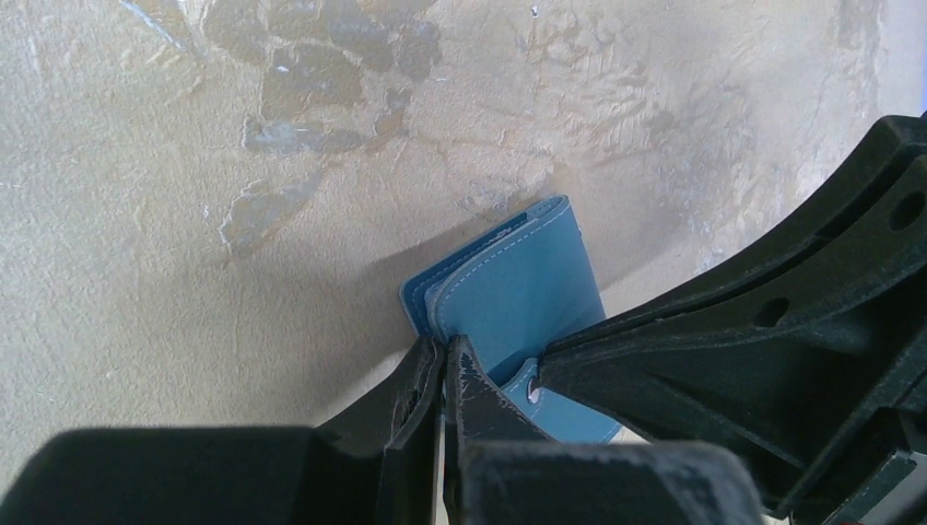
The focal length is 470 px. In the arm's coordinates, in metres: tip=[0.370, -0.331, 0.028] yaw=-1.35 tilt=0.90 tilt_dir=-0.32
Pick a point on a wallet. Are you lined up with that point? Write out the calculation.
Wallet: at (506, 294)
Where the gripper would land, going straight down: (422, 335)
Error right in the picture ≈ 0.022 m
Error up in the picture ≈ 0.015 m
Picture right, in the arm's axes = (cos(yaw), sin(yaw)) = (cos(-1.35), sin(-1.35)) = (0.219, -0.976)
Picture up, in the arm's axes = (-sin(yaw), cos(yaw)) = (0.976, 0.219)
Move = error right × picture right + error up × picture up = 0.022 × (0.219, -0.976) + 0.015 × (0.976, 0.219) = (0.019, -0.018) m
Target = tip + move = (0.370, -0.331) + (0.019, -0.018) = (0.389, -0.349) m
Length of the move = √(0.019² + (-0.018)²) = 0.026 m
Lined up (within 0.02 m)? 0.026 ≥ 0.02, so no
